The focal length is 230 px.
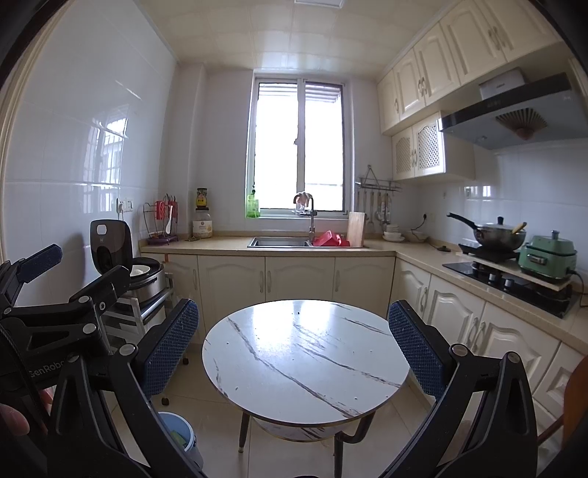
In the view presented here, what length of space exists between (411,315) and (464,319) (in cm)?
101.6

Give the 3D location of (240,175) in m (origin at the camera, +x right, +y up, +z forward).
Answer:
(-0.420, 0.515, 1.844)

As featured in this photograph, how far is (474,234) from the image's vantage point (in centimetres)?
85.4

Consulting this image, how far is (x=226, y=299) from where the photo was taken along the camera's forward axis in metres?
1.388

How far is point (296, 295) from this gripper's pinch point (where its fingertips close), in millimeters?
1323

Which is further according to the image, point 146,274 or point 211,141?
point 211,141

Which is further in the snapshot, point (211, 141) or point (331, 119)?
point (331, 119)

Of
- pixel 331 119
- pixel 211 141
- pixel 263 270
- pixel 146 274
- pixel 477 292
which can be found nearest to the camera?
pixel 477 292

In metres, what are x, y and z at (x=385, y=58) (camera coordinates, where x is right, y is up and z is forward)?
(0.858, 1.615, 1.466)

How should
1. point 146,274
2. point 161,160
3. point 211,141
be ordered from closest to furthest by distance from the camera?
point 146,274 → point 161,160 → point 211,141

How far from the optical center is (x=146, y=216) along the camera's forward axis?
136.1 centimetres

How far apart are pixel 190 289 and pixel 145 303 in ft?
1.458

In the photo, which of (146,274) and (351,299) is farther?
(351,299)

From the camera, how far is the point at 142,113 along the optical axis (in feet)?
3.930

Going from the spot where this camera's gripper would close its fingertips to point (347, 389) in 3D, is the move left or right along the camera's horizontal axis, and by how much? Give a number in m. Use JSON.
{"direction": "right", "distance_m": 0.118}

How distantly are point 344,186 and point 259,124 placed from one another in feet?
3.246

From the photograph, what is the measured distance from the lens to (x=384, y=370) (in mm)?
441

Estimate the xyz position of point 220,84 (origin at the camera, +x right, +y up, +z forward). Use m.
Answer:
(-0.658, 1.446, 1.743)

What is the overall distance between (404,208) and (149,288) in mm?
2148

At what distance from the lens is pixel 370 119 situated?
191.7 cm

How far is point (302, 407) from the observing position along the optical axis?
0.346 meters

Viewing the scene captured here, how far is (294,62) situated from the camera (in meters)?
1.708

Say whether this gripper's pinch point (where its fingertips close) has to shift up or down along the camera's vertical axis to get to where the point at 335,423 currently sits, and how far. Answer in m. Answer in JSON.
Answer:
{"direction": "down", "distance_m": 0.299}

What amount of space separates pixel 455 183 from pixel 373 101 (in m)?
1.138

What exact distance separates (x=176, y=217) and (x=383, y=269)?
5.100ft

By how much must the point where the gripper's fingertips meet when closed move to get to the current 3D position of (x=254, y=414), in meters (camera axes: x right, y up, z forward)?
(-0.068, -0.289, 0.197)

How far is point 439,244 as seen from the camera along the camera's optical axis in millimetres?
1691
